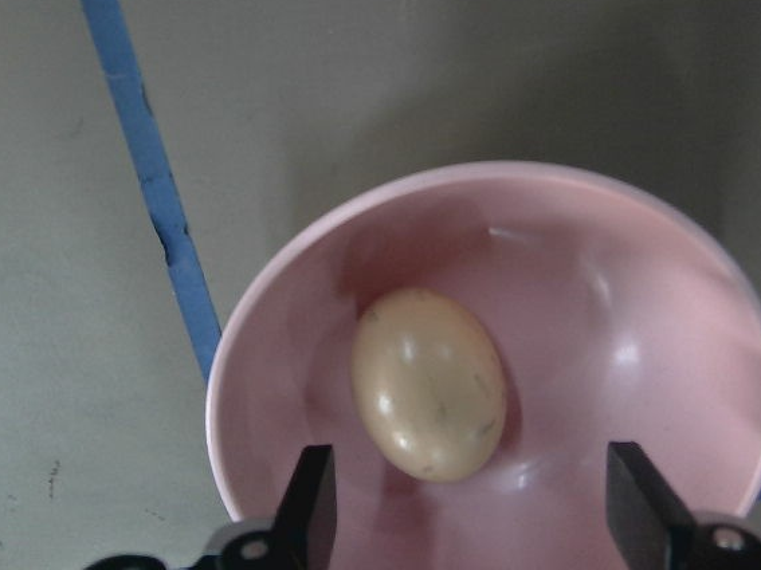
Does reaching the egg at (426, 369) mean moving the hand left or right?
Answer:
Left
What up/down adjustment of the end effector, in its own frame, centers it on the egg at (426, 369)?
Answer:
2.6 cm up
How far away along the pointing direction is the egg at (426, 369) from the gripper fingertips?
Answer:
0.6 cm
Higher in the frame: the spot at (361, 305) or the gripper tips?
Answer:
The spot at (361, 305)
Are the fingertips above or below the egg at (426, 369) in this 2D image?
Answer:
Below
